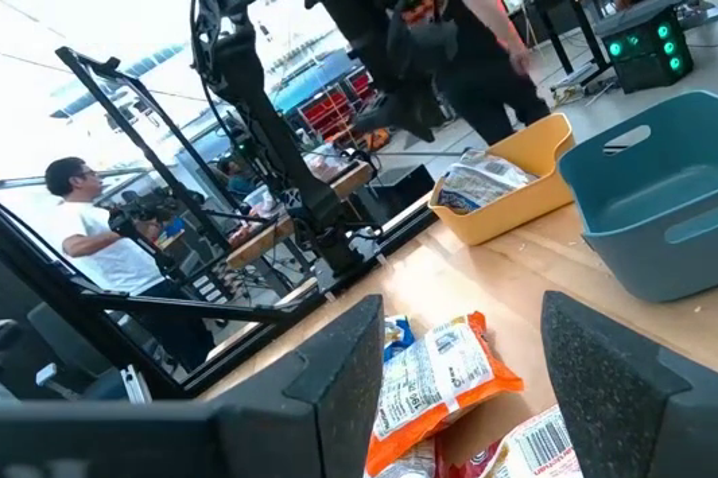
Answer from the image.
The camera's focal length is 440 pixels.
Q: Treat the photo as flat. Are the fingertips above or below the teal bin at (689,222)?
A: below
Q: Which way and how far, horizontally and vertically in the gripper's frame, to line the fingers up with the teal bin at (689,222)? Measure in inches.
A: right by 6.6 inches / down by 1.4 inches
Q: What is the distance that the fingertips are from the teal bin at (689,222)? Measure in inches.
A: roughly 9.8 inches
